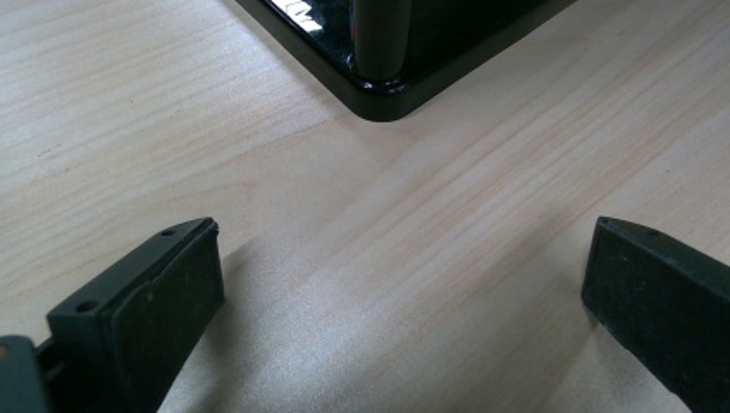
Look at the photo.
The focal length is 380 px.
Seen from the camera, point x=54, y=38 lies at a depth of 13.9 cm.
The range from the camera to point x=591, y=126 is 12.3 cm.
From where the picture was taken, point x=415, y=107 is about 12.4 cm away.
Between point x=216, y=355 and point x=133, y=154, the object deeper in the scene is point x=133, y=154.
The segment joining point x=133, y=154 and point x=415, y=107 has a length of 9.2 cm.
The distance from the camera to point x=606, y=42 is 13.9 cm.
The camera is separated from point x=632, y=233 by 7.5 cm.
